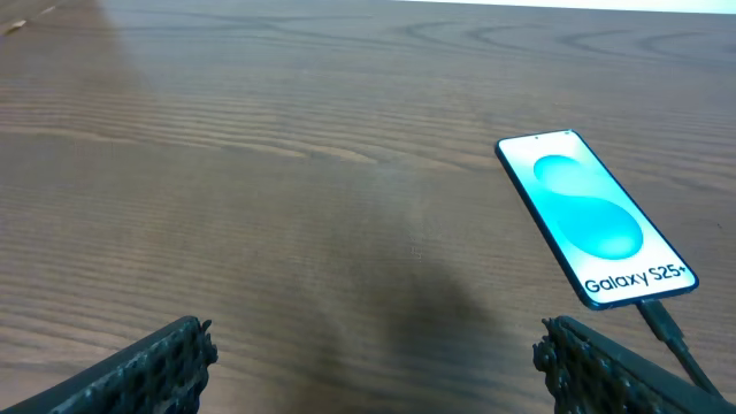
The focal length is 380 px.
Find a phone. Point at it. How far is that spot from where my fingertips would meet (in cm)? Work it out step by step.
Where the fingertips would meet: at (366, 340), depth ≈ 9.5 cm
Phone: at (625, 268), depth ≈ 23.6 cm
Forward = object depth − fingertip depth = 23.6 − 9.5 = 14.1 cm
Right of the fingertips ≈ 16.3 cm
Down from the fingertips ≈ 0.5 cm
Distance = √(forward² + right² + down²) = √(14.1² + 16.3² + 0.5²) = 21.6 cm
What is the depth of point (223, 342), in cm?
21.7
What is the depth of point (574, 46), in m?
0.444
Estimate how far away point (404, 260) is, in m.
0.251
